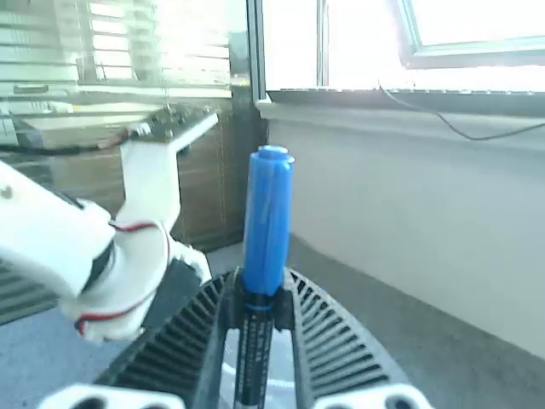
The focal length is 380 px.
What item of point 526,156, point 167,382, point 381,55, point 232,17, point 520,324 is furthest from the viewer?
point 381,55

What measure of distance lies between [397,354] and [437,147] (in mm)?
259

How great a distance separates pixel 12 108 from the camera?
0.522m

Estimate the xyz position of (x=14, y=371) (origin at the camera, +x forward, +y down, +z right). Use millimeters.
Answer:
(451, 197, -318)

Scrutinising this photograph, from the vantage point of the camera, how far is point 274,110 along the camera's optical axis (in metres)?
0.672

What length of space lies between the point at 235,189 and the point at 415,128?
0.410 metres

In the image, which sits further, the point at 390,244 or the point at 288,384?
the point at 390,244

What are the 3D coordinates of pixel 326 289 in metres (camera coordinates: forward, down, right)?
(0.602, 0.132, 0.069)

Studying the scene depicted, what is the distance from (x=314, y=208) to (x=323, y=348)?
2.023 feet

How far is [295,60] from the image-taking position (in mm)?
778

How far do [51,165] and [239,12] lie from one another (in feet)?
1.337

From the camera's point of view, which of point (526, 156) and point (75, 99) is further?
point (75, 99)

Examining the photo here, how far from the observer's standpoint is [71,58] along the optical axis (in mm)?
551

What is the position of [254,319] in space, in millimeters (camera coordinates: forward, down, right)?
(122, 37, -9)

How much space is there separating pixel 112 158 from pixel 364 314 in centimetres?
46.0

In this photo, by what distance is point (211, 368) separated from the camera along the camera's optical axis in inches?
3.48

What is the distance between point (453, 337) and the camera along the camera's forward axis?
0.491 meters

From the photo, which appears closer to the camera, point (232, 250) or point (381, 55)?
point (232, 250)

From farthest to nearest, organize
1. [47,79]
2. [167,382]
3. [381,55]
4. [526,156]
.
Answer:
[381,55]
[47,79]
[526,156]
[167,382]

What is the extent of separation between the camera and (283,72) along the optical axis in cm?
76.7

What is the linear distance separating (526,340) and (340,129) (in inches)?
14.72

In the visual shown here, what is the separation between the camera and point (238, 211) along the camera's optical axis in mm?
800

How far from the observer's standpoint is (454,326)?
51.1 cm
